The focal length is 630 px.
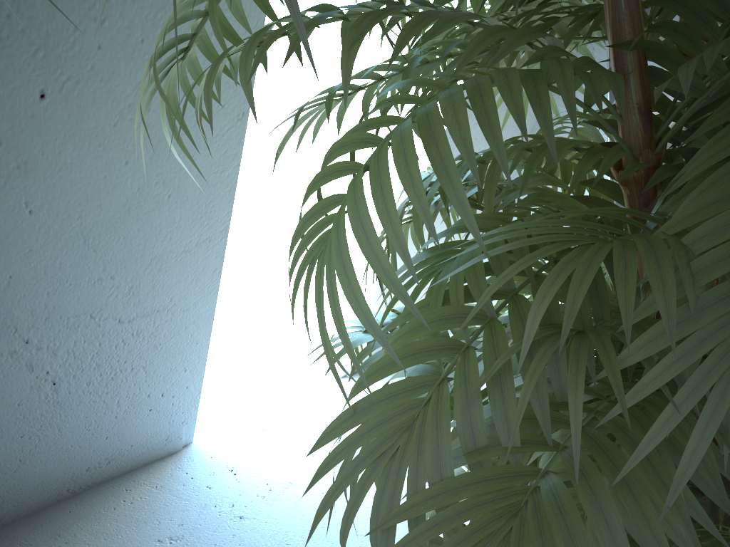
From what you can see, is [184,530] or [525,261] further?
[184,530]

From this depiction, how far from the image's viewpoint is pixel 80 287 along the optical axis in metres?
1.43

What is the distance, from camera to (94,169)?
1.23 m

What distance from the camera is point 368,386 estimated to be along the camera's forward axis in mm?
372

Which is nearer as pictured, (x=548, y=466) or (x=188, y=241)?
(x=548, y=466)

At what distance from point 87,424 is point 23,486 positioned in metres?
0.29

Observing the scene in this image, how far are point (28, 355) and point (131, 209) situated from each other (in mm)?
466

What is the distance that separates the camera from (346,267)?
1.22 ft

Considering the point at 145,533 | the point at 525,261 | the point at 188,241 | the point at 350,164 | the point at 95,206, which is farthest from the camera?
the point at 145,533

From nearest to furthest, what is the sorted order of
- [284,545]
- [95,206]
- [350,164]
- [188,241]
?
[350,164] < [95,206] < [188,241] < [284,545]

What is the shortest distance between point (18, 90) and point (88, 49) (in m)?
0.13

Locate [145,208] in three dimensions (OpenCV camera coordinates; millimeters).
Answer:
(-477, -142, 1375)

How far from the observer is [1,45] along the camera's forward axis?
0.97 meters

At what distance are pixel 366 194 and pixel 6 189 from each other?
49.4 inches

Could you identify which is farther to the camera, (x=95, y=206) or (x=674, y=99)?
(x=95, y=206)

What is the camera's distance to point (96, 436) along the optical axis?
6.32ft

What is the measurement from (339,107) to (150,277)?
1.01m

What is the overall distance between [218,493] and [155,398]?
0.37m

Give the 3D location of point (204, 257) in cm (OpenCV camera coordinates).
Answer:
(-41, -4, 161)

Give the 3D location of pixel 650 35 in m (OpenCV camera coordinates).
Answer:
(0.23, -0.19, 0.52)

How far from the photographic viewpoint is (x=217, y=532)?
1837 mm

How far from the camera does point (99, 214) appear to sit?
1.31 m

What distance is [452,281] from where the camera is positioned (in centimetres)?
42
